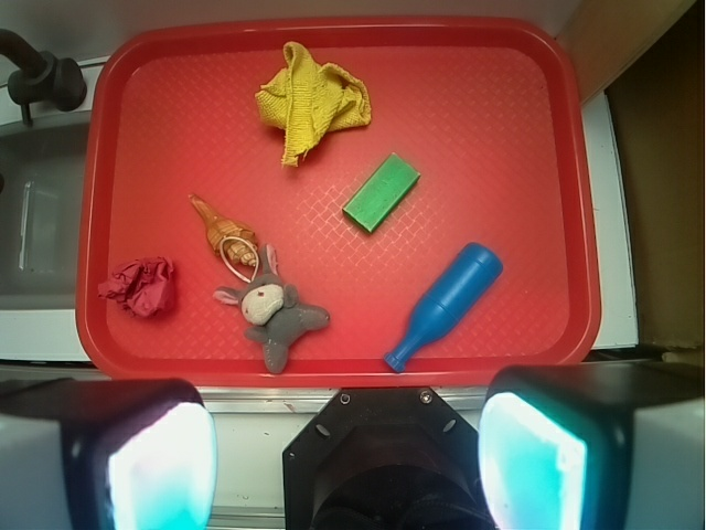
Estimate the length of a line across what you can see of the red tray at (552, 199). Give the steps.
Real size ≈ 41.7 cm
Opposite edges: (83, 207), (589, 199)
Apparent size = √((589 - 83)² + (207 - 199)²) = 506 px
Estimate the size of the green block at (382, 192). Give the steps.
Real size ≈ 6.4 cm
Opposite edges: (355, 223), (407, 164)
Apparent size = √((407 - 355)² + (223 - 164)²) = 79 px
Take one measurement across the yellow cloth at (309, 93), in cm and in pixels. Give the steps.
Real size ≈ 7.5 cm
Opposite edges: (263, 121), (347, 72)
Apparent size = √((347 - 263)² + (121 - 72)²) = 97 px
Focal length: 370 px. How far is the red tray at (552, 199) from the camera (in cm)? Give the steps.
Distance = focal length × real size / apparent size = 370 × 41.7 / 506 = 30.5 cm
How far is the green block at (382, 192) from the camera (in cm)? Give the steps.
Distance = focal length × real size / apparent size = 370 × 6.4 / 79 = 30.0 cm
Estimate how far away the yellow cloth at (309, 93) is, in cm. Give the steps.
Distance = focal length × real size / apparent size = 370 × 7.5 / 97 = 28.6 cm
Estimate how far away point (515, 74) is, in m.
0.31
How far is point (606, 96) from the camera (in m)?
0.30
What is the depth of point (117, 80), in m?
0.31
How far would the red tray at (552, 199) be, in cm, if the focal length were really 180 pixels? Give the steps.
Distance = focal length × real size / apparent size = 180 × 41.7 / 506 = 14.8 cm
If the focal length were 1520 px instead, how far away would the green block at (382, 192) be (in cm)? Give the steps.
Distance = focal length × real size / apparent size = 1520 × 6.4 / 79 = 123.1 cm
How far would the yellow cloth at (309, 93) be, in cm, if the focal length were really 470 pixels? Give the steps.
Distance = focal length × real size / apparent size = 470 × 7.5 / 97 = 36.3 cm
